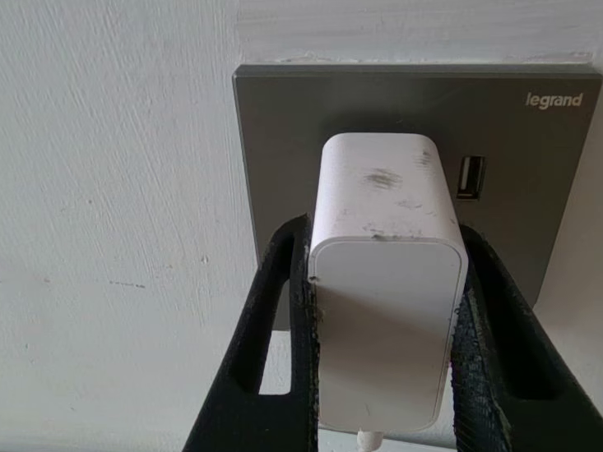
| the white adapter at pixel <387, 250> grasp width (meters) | 0.03 |
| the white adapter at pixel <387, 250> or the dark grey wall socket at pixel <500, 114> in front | white adapter |
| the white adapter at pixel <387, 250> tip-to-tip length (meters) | 0.07 |
